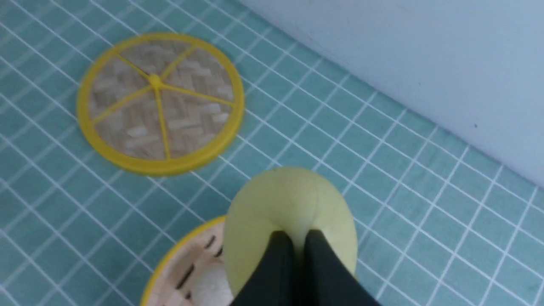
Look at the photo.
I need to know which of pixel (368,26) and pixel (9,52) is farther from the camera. Looks like pixel (9,52).
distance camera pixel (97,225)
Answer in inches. Pixel (97,225) sits about 18.8 inches away.
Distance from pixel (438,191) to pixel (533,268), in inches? I get 5.3 inches.
